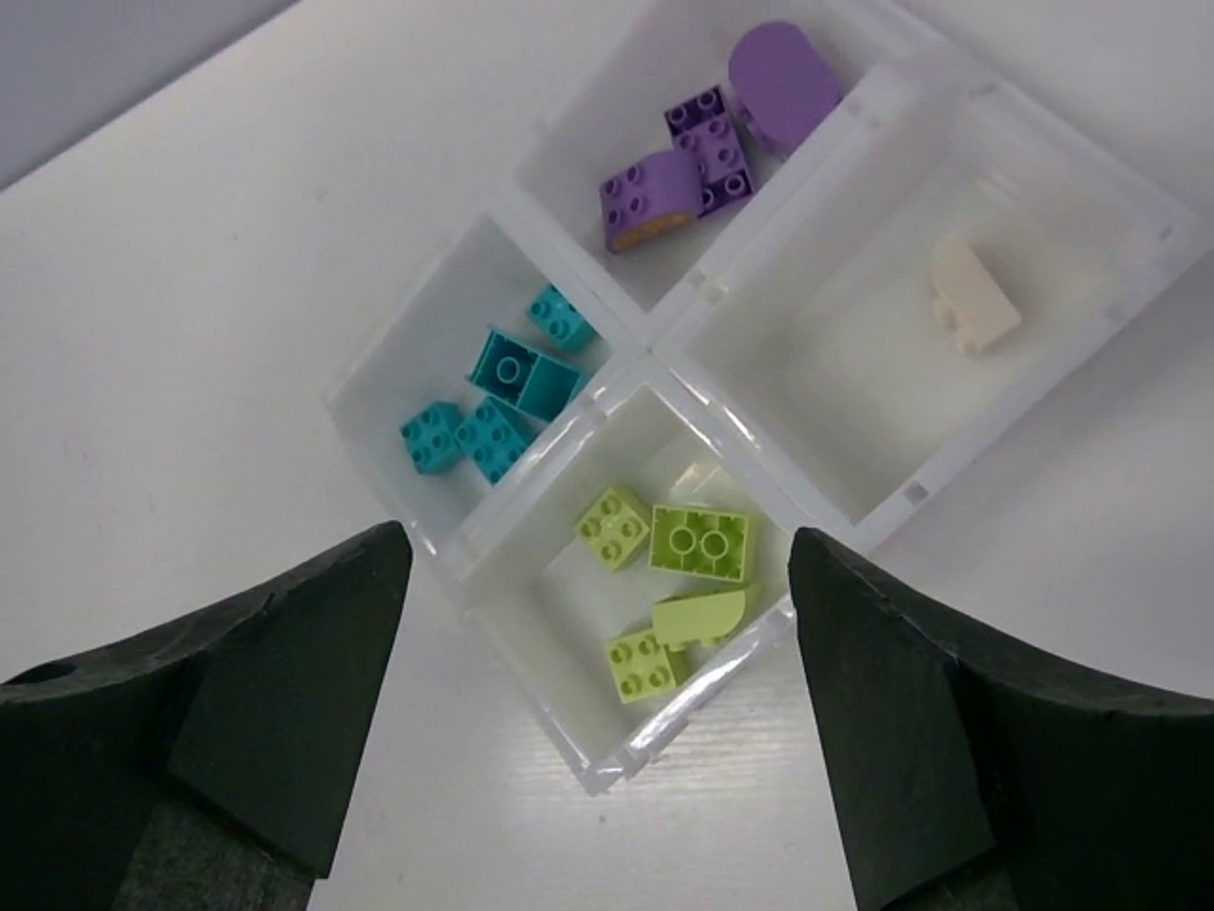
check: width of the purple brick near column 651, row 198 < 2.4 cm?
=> no
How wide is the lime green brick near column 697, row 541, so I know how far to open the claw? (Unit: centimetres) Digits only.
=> 3.2
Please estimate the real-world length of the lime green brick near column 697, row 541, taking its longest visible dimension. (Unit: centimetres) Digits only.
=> 5.0
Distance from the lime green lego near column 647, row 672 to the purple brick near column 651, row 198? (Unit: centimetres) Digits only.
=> 23.1
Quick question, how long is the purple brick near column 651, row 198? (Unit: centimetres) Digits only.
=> 5.4
